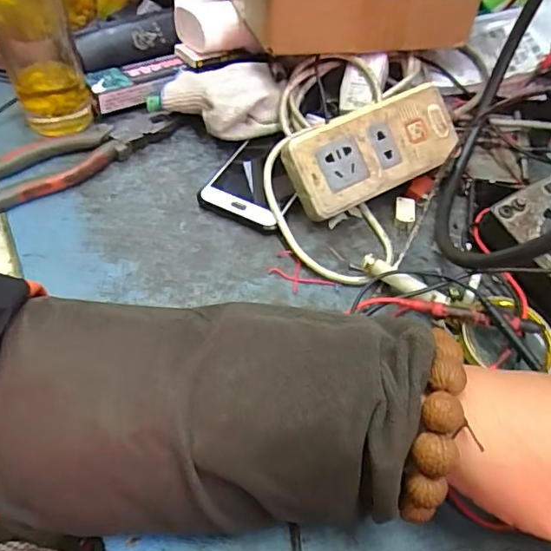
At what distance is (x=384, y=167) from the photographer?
0.421 m

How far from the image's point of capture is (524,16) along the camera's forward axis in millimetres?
424

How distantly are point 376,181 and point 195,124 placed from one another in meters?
0.197

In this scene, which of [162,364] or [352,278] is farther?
[352,278]

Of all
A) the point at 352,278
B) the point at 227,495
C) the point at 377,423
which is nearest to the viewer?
the point at 377,423

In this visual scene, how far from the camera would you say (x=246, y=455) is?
8.83 inches

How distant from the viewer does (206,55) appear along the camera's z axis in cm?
53.1

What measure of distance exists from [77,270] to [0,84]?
11.04 inches

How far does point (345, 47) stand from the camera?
452 millimetres

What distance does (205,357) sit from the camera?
0.794 ft

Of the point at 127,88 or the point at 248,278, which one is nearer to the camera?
the point at 248,278

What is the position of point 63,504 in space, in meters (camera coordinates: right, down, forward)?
(-0.098, 0.106, 0.242)

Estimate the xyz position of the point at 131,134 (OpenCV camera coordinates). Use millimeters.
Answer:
(-132, -130, 481)

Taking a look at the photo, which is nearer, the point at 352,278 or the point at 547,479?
the point at 547,479

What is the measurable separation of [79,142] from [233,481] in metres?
0.360

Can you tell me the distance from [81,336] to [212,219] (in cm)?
19.8

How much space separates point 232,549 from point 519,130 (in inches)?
17.26

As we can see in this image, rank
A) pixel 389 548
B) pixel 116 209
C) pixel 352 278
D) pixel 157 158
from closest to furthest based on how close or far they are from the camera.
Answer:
1. pixel 389 548
2. pixel 352 278
3. pixel 116 209
4. pixel 157 158

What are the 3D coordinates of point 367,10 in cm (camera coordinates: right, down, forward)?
(7.8, -22.4, 43.1)

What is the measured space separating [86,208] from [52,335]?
20.5 cm

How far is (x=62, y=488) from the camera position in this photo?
0.238m

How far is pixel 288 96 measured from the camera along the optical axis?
469 mm

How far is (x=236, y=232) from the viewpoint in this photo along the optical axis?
42.9 centimetres
